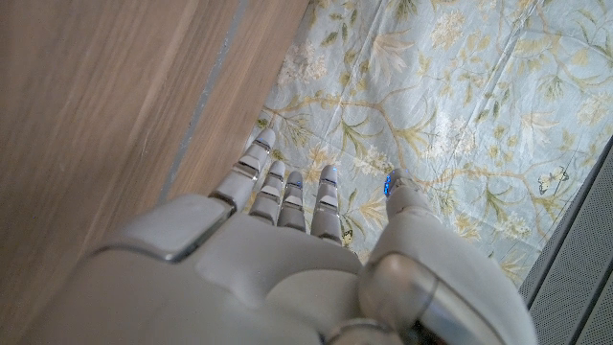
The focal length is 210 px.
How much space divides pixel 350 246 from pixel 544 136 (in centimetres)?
57.5

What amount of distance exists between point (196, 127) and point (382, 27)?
1.556 feet

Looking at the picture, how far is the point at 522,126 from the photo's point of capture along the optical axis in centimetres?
55.4

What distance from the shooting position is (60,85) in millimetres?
135

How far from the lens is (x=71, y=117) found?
0.149 m

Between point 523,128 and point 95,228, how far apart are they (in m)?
0.857

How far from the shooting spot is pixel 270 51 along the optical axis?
42.9cm

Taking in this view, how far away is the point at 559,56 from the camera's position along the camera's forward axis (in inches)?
20.73

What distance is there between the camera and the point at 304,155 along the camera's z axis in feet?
1.834

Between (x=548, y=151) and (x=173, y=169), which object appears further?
(x=548, y=151)

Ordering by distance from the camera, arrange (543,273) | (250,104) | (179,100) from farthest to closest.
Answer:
1. (543,273)
2. (250,104)
3. (179,100)

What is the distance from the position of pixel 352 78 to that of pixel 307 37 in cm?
14.2

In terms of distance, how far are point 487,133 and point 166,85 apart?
0.696 metres

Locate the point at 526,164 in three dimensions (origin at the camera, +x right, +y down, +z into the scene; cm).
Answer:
(57.7, -3.8, 56.9)

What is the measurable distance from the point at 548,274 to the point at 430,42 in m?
1.380

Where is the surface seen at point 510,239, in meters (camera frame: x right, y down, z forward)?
(0.563, 0.154, 0.598)

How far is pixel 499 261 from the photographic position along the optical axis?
0.608 m

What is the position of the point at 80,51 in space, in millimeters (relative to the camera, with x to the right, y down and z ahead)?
(-148, -77, 137)

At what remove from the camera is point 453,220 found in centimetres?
58.3

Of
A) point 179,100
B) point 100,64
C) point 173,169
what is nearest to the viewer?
point 100,64

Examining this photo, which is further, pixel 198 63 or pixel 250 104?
pixel 250 104

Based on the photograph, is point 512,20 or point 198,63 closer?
point 198,63

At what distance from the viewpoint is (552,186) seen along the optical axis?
576 mm
